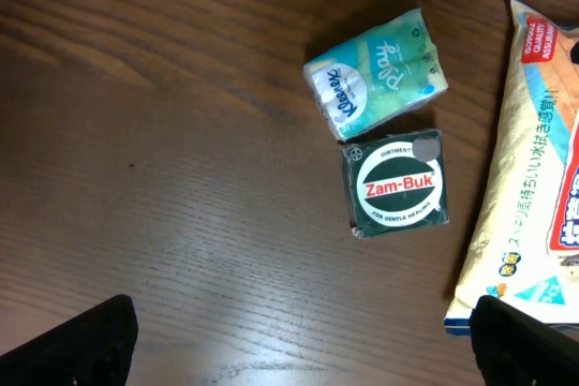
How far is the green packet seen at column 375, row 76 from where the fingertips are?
0.155 m
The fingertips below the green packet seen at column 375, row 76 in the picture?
yes
